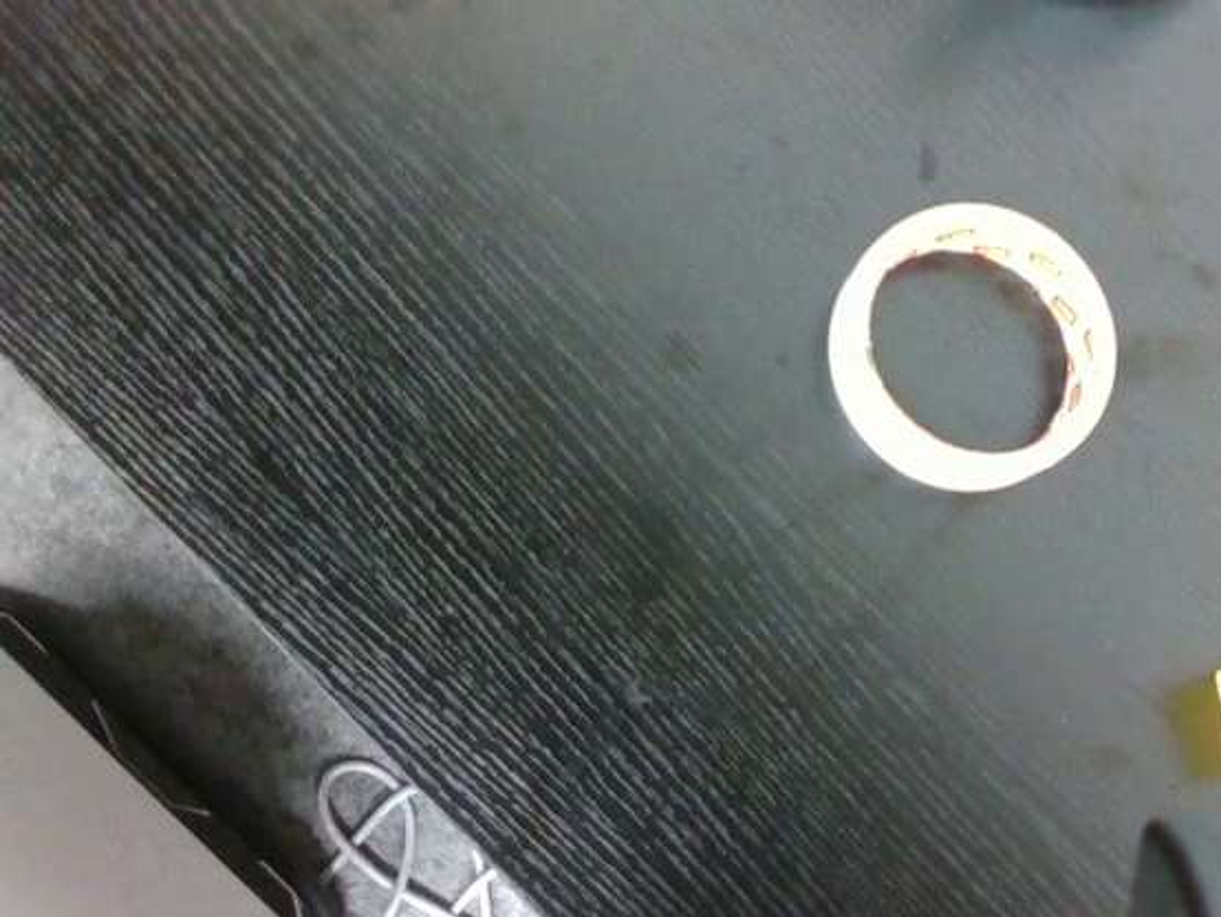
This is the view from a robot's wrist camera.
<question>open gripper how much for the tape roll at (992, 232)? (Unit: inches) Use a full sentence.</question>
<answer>Measured across, the tape roll at (992, 232) comes to 3.9 inches.</answer>
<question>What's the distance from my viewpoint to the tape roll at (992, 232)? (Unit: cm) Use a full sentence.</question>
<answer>The tape roll at (992, 232) sits 46.3 centimeters from the camera.</answer>
